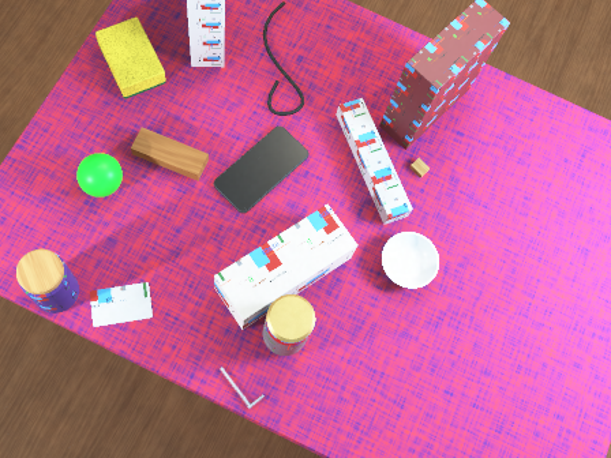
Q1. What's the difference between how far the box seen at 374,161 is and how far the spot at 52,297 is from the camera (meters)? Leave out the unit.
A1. 0.17

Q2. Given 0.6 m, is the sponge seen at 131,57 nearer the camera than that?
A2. no

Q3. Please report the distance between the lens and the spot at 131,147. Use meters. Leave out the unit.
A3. 1.25

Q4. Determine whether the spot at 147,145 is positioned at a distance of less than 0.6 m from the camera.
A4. no

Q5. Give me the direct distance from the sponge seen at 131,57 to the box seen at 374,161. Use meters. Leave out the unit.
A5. 0.42

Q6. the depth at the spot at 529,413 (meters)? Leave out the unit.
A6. 1.21

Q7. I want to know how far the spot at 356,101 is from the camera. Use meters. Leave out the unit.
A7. 1.30

